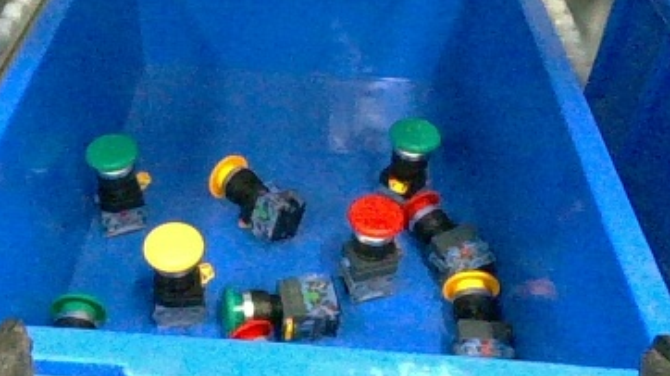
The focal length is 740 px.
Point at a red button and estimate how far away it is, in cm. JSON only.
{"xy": [376, 219], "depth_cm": 51.6}
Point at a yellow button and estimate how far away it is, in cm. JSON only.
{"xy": [173, 247], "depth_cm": 48.8}
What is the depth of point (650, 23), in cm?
56.1
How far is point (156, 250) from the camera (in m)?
0.486
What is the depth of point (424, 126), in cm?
60.1
